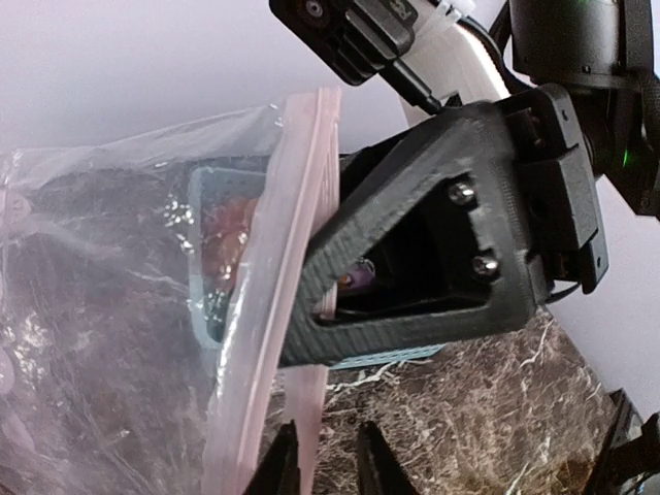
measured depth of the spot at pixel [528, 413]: 394 millimetres
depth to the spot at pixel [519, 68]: 135 millimetres
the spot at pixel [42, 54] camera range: 273 millimetres
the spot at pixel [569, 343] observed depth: 540 millimetres
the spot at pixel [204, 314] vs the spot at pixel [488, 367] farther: the spot at pixel [488, 367]
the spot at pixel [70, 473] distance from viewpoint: 188 millimetres
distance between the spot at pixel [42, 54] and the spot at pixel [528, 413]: 763 millimetres
